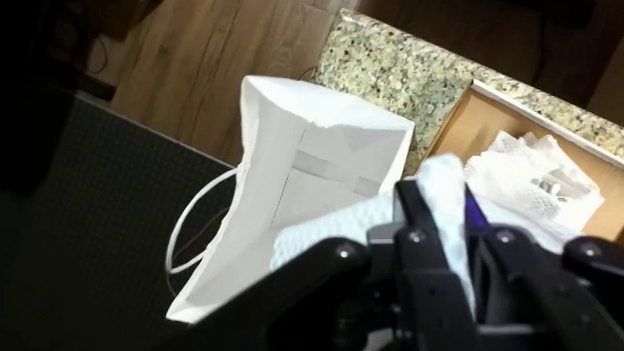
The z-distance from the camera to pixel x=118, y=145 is 179 cm.
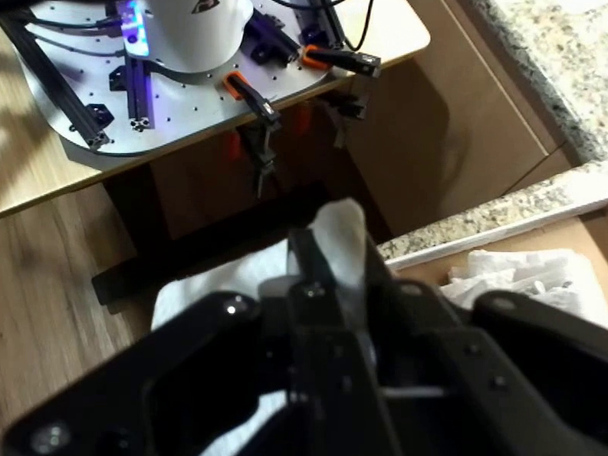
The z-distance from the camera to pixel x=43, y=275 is 150 cm.
